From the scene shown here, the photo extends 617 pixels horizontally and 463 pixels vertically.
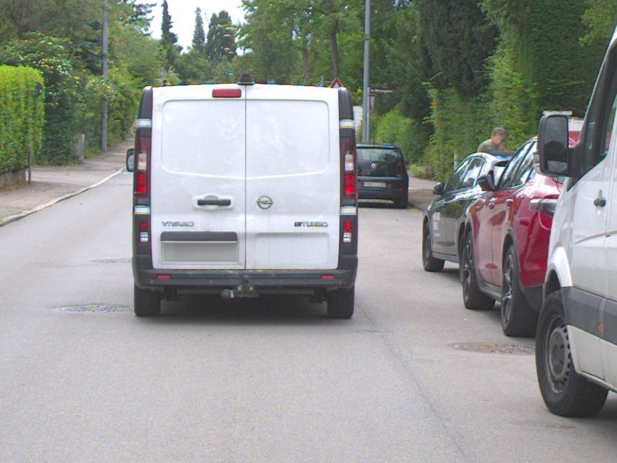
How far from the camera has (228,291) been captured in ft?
54.3

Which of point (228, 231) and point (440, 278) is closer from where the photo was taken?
point (228, 231)

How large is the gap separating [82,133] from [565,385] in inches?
2579

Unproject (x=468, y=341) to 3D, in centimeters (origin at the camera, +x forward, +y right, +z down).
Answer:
(1611, 121, 82)

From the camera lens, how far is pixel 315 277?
16484 millimetres

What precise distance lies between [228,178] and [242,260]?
650 millimetres

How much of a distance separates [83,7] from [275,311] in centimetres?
6128

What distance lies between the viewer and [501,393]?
505 inches

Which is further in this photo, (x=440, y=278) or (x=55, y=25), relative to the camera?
(x=55, y=25)

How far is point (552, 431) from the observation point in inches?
444

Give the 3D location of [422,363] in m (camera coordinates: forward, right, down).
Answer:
(14.32, 0.76, 0.88)

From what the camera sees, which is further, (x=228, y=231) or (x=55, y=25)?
(x=55, y=25)

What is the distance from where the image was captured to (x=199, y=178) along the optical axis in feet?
54.4

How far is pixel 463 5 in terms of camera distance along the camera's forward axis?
49909 millimetres

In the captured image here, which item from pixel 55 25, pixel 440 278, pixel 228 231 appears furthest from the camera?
pixel 55 25

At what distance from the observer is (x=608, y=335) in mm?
10184

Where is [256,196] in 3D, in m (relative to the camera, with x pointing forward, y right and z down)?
(16.53, -0.41, -0.27)

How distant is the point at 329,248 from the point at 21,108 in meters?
36.6

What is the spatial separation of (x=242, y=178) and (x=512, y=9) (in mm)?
25521

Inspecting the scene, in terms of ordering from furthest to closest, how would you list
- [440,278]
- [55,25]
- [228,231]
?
[55,25] → [440,278] → [228,231]

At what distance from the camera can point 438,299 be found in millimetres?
20279

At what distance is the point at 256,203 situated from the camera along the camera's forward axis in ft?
54.3

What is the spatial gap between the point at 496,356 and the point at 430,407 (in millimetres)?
3073
